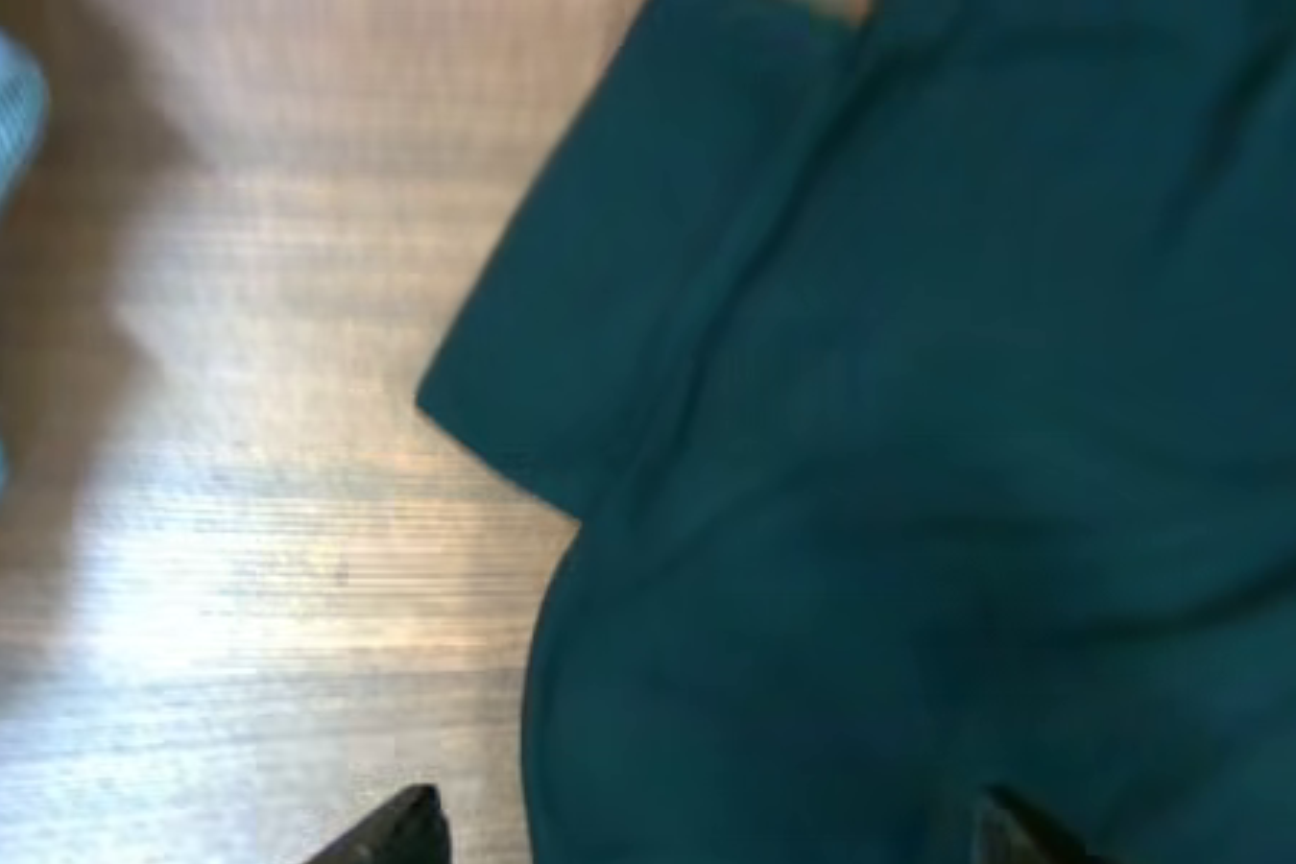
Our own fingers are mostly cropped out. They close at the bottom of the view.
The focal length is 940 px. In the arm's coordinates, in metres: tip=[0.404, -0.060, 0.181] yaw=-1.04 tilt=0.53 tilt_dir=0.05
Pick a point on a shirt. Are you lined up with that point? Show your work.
Shirt: pixel (1095, 473)
Going straight down, the gripper lands at: (544, 615)
Offset right in the image ≈ 0.185 m
Offset up in the image ≈ 0.047 m
Image right, in the arm's axes = (cos(yaw), sin(yaw)) = (cos(-1.04), sin(-1.04)) = (0.506, -0.862)
Image up, in the arm's axes = (-sin(yaw), cos(yaw)) = (0.862, 0.506)
Move = offset right × image right + offset up × image up = 0.185 × (0.506, -0.862) + 0.047 × (0.862, 0.506) = (0.134, -0.136) m
Goal = tip + move = (0.404, -0.060) + (0.134, -0.136) = (0.538, -0.196) m
Distance to move = √(0.134² + (-0.136)²) = 0.191 m
Lined up (within 0.02 m)? 0.191 ≥ 0.02, so no
